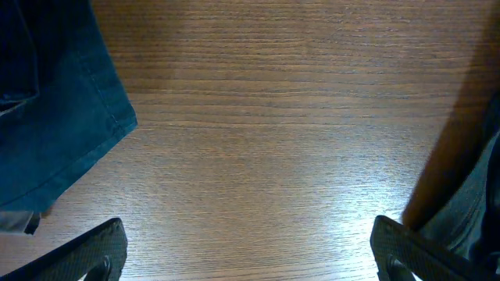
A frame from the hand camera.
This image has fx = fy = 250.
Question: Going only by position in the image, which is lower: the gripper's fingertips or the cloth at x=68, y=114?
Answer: The gripper's fingertips

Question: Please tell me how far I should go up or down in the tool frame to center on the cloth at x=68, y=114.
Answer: Up by 1.2 inches

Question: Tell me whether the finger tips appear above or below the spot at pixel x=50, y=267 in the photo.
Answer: Above

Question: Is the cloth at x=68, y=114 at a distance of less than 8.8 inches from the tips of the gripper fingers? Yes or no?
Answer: Yes

